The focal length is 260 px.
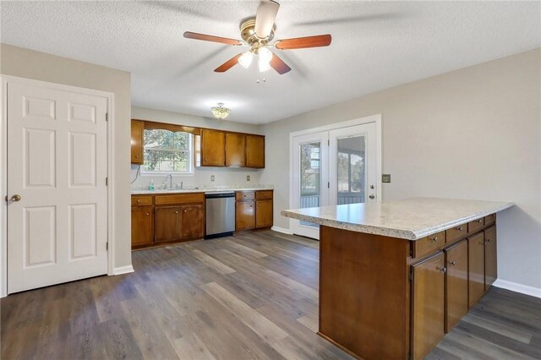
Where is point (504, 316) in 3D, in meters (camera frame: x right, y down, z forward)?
(1.90, 1.11, 2.15)

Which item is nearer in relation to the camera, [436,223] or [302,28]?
[436,223]

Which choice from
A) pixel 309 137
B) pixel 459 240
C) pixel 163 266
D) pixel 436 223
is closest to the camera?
pixel 436 223

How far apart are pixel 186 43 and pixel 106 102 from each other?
4.07ft

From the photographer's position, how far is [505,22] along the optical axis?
2088mm

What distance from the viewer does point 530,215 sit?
2549 mm

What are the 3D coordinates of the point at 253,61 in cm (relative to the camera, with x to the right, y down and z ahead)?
(-18, -125, 279)

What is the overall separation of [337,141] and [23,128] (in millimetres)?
3910

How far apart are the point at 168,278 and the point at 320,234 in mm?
1945

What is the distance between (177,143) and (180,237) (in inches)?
72.2

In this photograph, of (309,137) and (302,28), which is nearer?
(302,28)

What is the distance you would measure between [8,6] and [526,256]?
16.0ft

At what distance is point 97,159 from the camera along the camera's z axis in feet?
9.57

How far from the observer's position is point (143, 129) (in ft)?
14.8

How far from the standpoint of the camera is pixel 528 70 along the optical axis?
2547 mm

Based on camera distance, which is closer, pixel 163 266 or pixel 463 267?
pixel 463 267

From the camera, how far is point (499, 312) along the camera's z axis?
7.27 feet

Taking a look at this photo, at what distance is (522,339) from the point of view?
185 cm

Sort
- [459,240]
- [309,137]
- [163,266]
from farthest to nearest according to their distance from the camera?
1. [309,137]
2. [163,266]
3. [459,240]

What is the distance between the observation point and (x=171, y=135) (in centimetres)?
507

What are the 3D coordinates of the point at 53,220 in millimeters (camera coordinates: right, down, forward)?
(-2197, 407, 2684)

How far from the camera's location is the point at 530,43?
2.42 meters

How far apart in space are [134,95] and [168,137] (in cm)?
117
